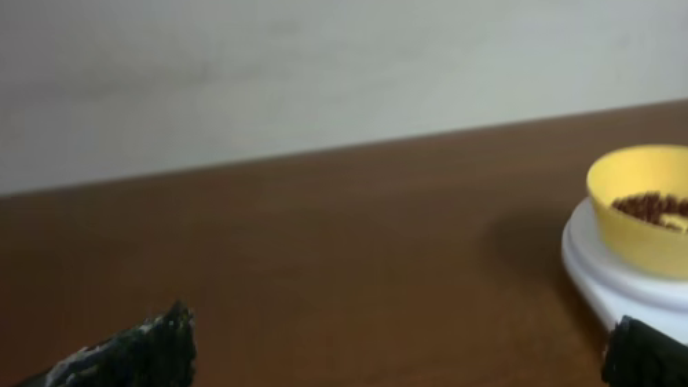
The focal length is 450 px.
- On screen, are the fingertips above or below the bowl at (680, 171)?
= below
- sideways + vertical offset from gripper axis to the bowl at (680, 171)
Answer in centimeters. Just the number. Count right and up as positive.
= (21.7, -7.7)
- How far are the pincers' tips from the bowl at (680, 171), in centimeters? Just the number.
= 34.1
